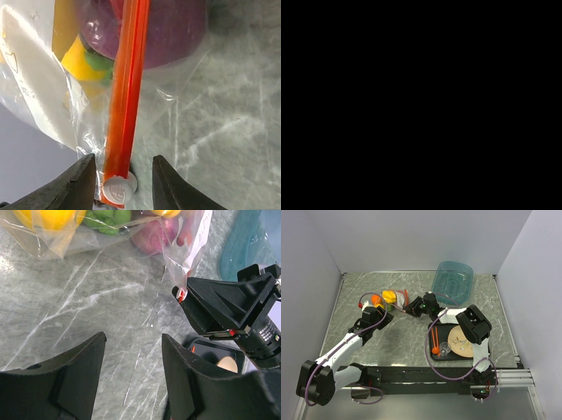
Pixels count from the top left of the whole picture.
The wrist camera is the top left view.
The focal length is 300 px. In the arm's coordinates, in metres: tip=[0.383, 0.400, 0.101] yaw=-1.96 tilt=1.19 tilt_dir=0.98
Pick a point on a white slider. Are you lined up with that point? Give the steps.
White slider: pixel (118, 187)
Spot straight below the gripper: (256, 121)
Error right in the image ≈ 0.019 m, after correcting for the viewing angle (in raw pixels, the point is left of the landing spot)
Error up in the image ≈ 0.004 m
Image right, in the arm's axes = (cos(yaw), sin(yaw)) = (cos(-1.96), sin(-1.96)) = (-0.379, -0.925)
Image up, in the arm's axes = (-sin(yaw), cos(yaw)) = (0.925, -0.379)
Move = error right · image right + error up · image up = 0.019 · (-0.379, -0.925) + 0.004 · (0.925, -0.379) = (-0.004, -0.019) m
Target = tip + move = (0.383, 0.400) + (-0.004, -0.019) = (0.379, 0.381) m
Length of the move = √((-0.004)² + (-0.019)²) = 0.019 m
Lined up (within 0.02 m)? 0.019 < 0.02, so yes
